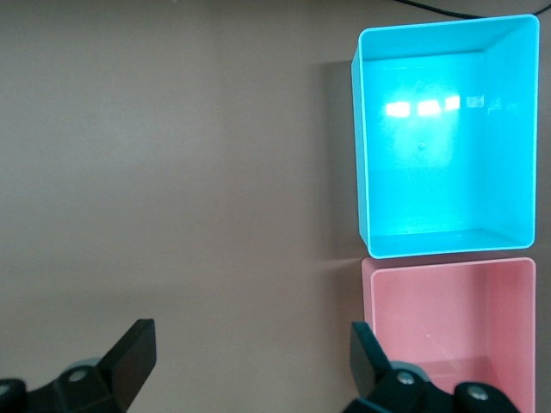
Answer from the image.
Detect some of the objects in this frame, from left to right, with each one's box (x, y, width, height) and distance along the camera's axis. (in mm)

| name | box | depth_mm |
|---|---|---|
| blue plastic bin | [352, 15, 187, 243] | 558 |
| pink plastic bin | [362, 255, 174, 158] | 595 |

